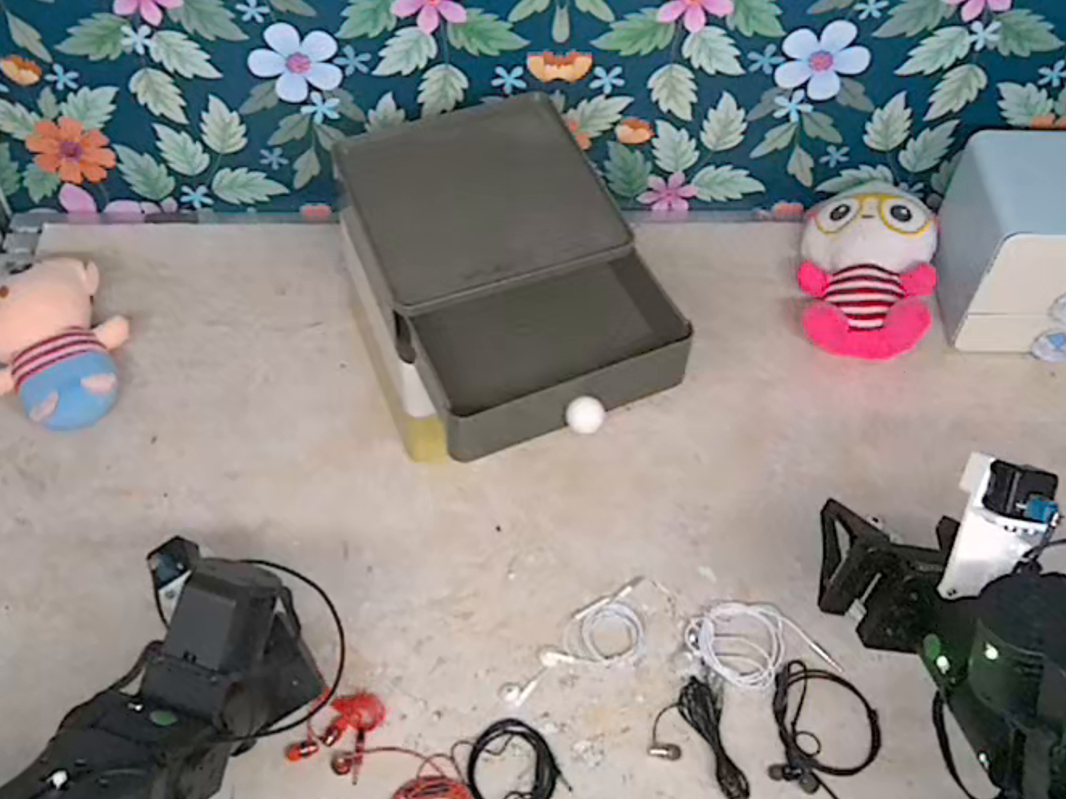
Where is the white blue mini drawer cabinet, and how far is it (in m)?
(1049, 245), 1.008 m
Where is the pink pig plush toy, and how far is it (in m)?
(32, 315), 1.057 m
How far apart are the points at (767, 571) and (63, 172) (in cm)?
80.3
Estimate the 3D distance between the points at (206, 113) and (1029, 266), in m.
0.779
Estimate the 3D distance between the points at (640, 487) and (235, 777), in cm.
40.8
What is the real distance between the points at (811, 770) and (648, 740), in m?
0.120
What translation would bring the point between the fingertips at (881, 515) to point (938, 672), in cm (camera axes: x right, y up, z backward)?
-0.6, -7.5, 12.1
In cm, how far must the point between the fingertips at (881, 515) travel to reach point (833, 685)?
16.7
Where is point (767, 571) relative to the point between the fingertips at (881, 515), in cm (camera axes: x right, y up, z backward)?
-4.5, -7.1, -15.2
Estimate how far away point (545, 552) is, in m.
0.987
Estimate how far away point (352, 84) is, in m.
1.142
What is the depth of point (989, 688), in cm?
63.4
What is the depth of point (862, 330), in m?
1.082
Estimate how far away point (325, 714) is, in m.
0.888
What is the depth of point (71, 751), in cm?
60.1
